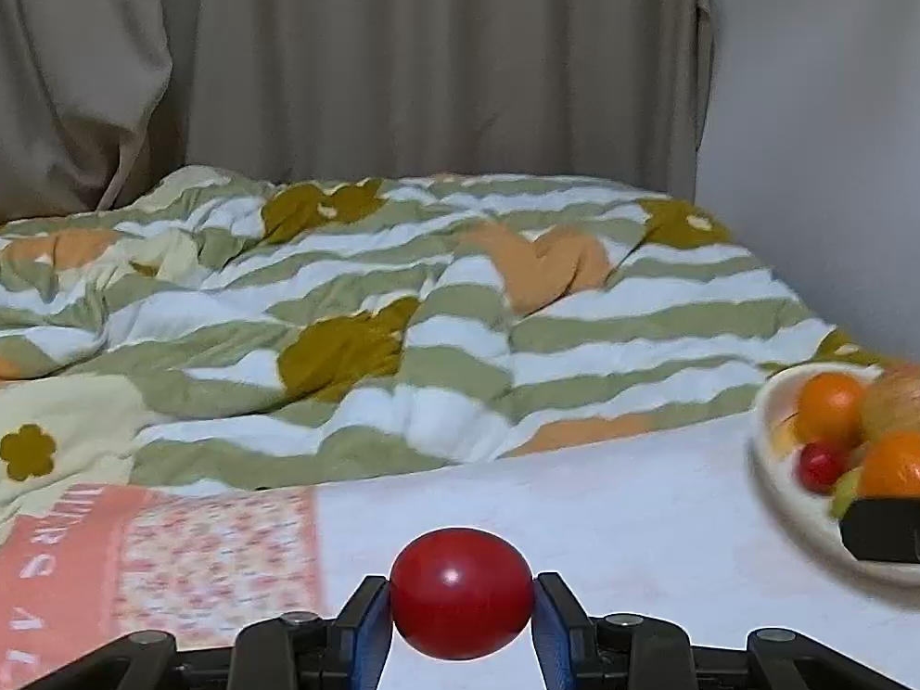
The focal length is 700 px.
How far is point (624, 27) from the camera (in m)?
1.279
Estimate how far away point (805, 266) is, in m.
1.137
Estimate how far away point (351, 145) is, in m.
1.353
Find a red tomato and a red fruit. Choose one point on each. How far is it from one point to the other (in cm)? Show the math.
Red tomato: at (463, 586), depth ≈ 13.8 cm
Red fruit: at (818, 465), depth ≈ 38.3 cm
Difference in the image plane ≈ 21.6 cm
Depth difference = 38.3 - 13.8 = 24.5 cm
Straight-line distance = sqrt(difference in the image plane^2 + depth difference^2) = sqrt(21.6^2 + 24.5^2) = 32.7 cm
